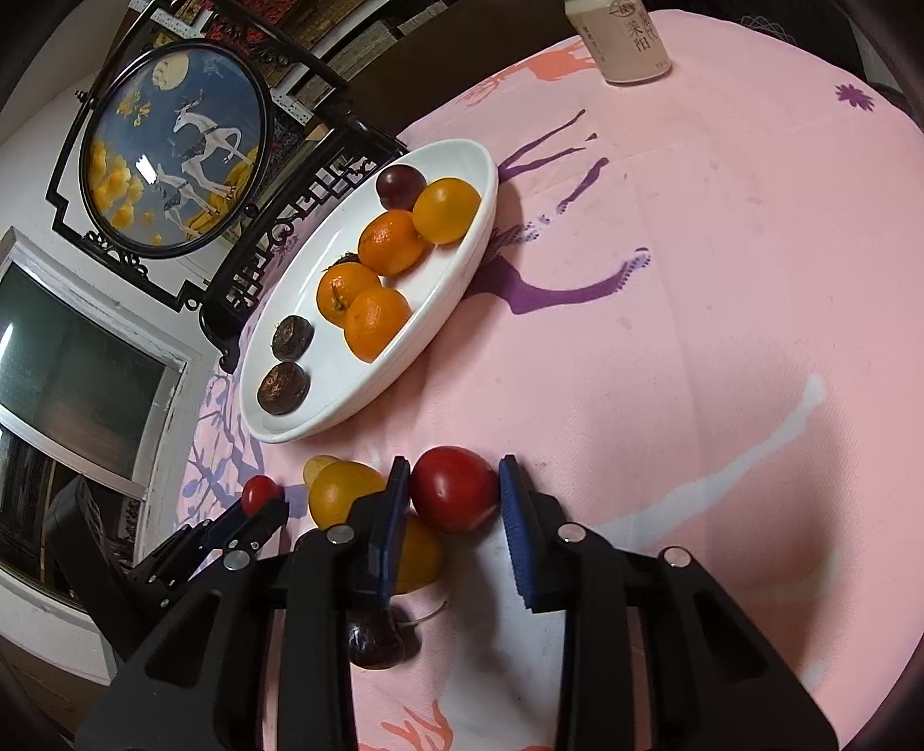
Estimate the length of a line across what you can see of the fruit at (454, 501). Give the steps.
Real size ~ 3.0 cm
Edge pixels: (454, 446), (454, 534)
Size in pixels = 534 - 446 = 88 px
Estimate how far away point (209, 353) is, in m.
1.159
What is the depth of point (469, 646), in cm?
10.1
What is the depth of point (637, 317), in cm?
11.9
